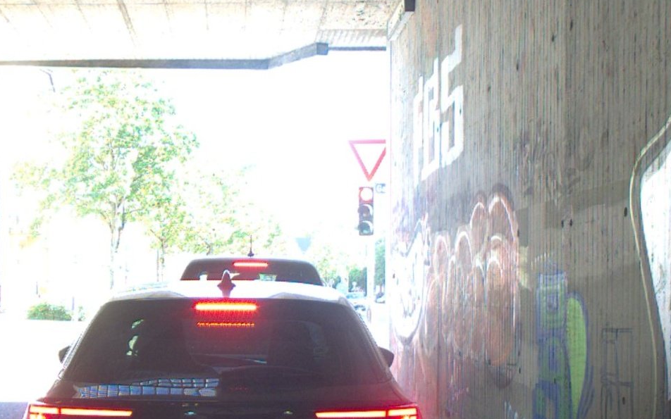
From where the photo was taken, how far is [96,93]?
54.1 metres

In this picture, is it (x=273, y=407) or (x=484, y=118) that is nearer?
(x=273, y=407)

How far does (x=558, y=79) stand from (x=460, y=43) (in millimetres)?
3403

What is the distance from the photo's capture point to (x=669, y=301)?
5.87 meters

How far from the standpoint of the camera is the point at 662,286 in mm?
5985

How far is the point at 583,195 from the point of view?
7295 mm

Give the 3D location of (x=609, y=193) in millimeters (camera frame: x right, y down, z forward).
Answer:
(1616, -88, 6832)

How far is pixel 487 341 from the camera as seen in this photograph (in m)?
9.96

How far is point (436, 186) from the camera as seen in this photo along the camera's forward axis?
1237 centimetres

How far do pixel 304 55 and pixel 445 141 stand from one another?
5.54 meters

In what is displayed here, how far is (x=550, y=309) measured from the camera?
8.02 meters

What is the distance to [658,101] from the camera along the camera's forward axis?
6139mm

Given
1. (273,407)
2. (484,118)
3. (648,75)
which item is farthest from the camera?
(484,118)

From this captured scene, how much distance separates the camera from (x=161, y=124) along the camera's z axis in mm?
54412

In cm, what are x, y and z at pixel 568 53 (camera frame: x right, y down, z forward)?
(153, -98, 766)

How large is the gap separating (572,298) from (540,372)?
0.92 metres

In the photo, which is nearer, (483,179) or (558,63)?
(558,63)

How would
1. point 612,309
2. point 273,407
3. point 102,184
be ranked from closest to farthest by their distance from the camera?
point 273,407 → point 612,309 → point 102,184

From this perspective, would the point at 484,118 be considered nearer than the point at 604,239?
No

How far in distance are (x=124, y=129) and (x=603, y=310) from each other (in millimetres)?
49826

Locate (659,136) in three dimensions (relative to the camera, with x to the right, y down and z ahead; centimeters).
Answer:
(168, -36, 606)

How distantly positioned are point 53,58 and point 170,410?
45.0 ft

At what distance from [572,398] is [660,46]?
2422mm
